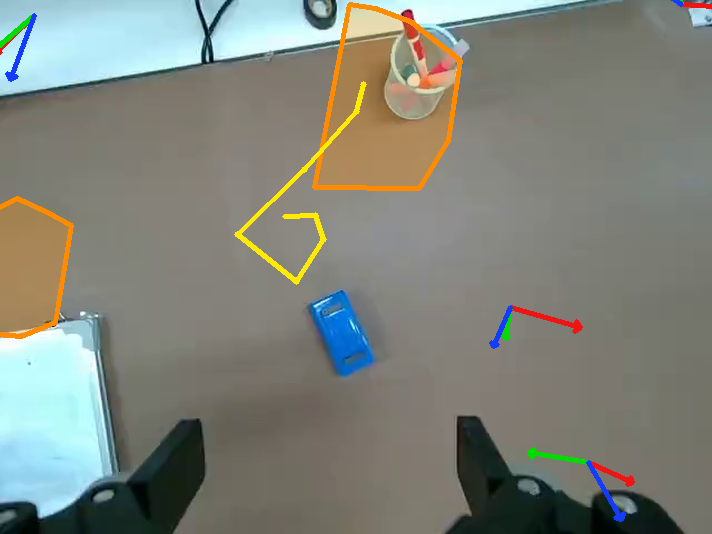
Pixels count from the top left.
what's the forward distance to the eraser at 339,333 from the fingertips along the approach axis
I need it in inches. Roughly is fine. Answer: 16 inches
